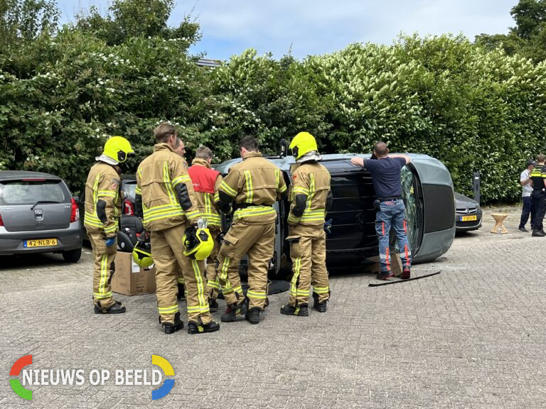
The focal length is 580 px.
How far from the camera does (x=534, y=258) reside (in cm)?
1041

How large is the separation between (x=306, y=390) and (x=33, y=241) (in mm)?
6883

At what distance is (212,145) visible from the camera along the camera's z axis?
13406 mm

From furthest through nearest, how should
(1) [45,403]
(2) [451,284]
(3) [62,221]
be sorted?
(3) [62,221], (2) [451,284], (1) [45,403]

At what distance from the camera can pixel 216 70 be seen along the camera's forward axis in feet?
47.2

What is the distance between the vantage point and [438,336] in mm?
5566

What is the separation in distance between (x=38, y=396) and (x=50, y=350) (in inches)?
42.5

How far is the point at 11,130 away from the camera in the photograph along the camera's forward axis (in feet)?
35.6

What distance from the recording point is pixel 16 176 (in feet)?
31.9

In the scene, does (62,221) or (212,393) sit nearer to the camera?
(212,393)

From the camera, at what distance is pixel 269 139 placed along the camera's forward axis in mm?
14734

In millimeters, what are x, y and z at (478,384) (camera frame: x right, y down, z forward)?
(1533, 1342, 4332)

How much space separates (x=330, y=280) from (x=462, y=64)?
14.5 meters

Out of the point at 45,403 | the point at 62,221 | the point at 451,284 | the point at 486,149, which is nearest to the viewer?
the point at 45,403

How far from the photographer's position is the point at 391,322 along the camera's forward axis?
6.08m

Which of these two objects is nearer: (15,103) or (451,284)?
(451,284)

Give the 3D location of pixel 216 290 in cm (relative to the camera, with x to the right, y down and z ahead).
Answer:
(-67, 101, 689)

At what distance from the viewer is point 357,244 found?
27.9ft

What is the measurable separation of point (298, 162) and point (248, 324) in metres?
1.91

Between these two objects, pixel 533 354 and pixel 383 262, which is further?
pixel 383 262

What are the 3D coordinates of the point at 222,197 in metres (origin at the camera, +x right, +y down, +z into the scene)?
(-0.53, -0.07, 6.02)

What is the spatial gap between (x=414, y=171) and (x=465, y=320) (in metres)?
3.29

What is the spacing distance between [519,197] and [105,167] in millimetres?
18433
